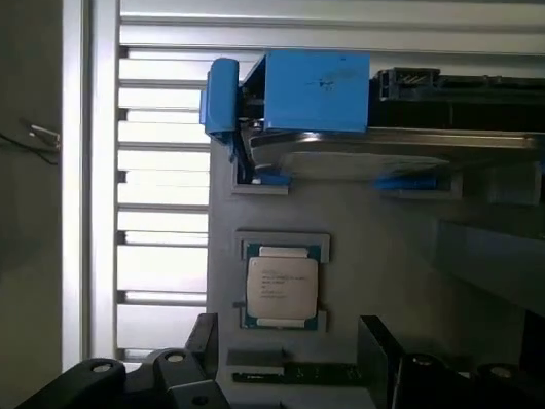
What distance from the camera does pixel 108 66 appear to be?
0.846 ft

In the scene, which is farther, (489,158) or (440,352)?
(440,352)

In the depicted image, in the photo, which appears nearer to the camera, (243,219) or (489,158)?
(489,158)

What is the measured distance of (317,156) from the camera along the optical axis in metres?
0.148

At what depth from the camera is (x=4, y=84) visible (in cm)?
104.4

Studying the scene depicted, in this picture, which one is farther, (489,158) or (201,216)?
(201,216)

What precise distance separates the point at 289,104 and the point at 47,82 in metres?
1.157

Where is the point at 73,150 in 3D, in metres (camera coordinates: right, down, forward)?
(-0.130, -0.035, 0.258)

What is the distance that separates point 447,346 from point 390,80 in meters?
0.211

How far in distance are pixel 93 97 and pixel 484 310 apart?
0.943 ft

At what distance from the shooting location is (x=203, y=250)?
26.4 centimetres

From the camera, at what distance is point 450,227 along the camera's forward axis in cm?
24.0

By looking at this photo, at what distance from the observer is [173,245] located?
0.264 metres

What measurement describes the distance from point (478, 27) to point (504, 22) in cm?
1.6

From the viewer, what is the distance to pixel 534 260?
160mm

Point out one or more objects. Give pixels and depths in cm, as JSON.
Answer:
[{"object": "cpu", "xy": [281, 287], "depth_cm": 24.4}]

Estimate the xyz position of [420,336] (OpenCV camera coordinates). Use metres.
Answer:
(0.094, 0.084, 0.260)

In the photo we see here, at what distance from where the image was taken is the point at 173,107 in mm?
261
